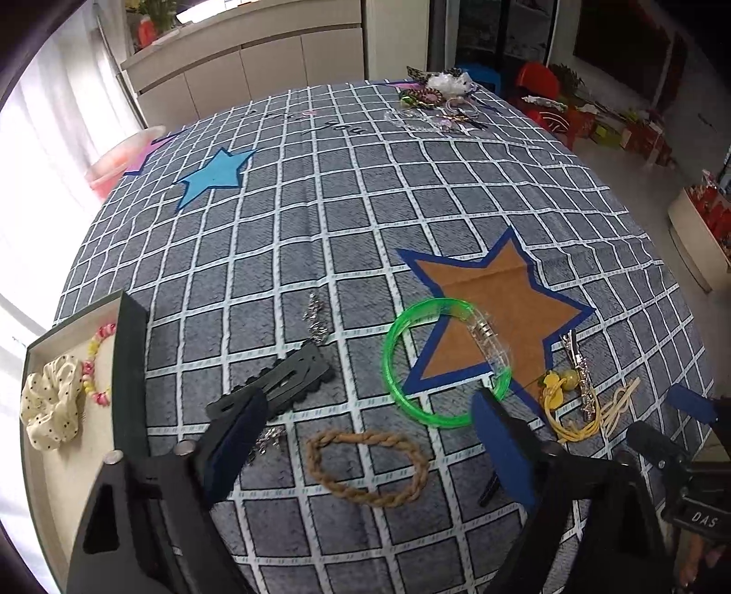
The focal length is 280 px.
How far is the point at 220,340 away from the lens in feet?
0.560

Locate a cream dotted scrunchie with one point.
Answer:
[50,402]

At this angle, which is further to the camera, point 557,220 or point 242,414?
point 557,220

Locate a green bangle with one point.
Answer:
[445,360]

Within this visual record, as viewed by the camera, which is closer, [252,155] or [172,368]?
[172,368]

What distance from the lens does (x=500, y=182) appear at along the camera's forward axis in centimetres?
24.6

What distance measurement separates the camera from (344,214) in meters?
0.221

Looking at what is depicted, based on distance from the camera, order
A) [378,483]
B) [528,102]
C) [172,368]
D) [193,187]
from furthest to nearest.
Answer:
[528,102] → [193,187] → [172,368] → [378,483]

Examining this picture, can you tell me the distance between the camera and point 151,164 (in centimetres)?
32.3

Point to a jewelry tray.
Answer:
[60, 457]

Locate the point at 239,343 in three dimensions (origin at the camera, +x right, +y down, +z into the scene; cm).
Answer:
(-8.4, 2.0, 16.8)

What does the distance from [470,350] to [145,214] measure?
1.226 feet

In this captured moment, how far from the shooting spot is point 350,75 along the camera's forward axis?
3.385ft

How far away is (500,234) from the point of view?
0.209 m

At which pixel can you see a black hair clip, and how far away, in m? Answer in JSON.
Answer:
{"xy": [273, 384], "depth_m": 0.152}

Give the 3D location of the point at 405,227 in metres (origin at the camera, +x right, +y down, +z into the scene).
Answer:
(0.029, -0.066, 0.213)

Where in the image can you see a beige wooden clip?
[616,406]

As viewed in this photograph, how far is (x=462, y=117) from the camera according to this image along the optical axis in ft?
1.072

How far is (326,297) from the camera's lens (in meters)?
0.183

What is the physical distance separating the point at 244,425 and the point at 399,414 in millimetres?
89

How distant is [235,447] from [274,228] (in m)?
0.184

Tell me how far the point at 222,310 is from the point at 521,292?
0.703ft

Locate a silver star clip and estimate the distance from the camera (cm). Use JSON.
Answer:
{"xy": [583, 374], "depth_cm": 14.1}
